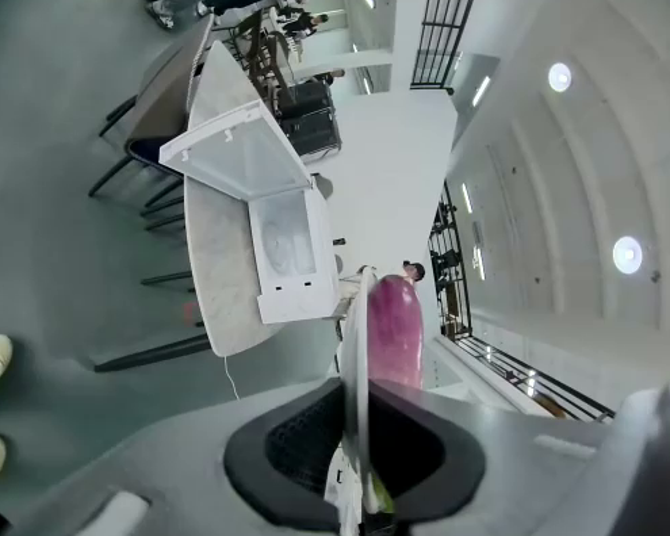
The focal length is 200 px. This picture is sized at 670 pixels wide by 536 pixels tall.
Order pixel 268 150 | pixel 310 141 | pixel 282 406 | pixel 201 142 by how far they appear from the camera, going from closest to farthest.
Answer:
pixel 282 406 < pixel 201 142 < pixel 268 150 < pixel 310 141

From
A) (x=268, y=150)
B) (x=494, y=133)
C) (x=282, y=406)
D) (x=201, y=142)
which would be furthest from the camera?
(x=494, y=133)

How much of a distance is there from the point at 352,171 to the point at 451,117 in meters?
2.603

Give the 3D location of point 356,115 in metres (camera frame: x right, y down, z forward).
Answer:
(0.389, -3.129, 3.673)

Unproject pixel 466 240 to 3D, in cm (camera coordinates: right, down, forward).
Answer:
(405.9, -91.8, 562.0)

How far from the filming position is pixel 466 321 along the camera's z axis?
16.050 ft

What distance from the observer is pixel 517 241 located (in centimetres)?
438.1

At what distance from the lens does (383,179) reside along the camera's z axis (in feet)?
11.731

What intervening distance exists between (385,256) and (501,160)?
5.173 metres

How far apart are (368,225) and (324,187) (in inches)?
42.84

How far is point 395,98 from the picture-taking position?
3.618 meters

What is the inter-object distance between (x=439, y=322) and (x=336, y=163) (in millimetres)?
4490

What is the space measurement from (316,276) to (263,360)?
5.371ft

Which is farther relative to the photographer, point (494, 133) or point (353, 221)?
point (494, 133)

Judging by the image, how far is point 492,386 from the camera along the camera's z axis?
2.217m

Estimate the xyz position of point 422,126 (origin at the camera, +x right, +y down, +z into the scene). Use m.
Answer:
(1.733, -2.934, 3.530)

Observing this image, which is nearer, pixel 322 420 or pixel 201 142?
pixel 322 420

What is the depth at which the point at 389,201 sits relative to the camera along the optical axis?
3562 millimetres

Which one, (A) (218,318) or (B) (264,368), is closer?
(A) (218,318)

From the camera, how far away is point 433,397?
7.5cm

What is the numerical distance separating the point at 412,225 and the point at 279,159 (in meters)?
3.470

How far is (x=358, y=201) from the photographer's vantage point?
11.883 ft

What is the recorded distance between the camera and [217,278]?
50.8cm
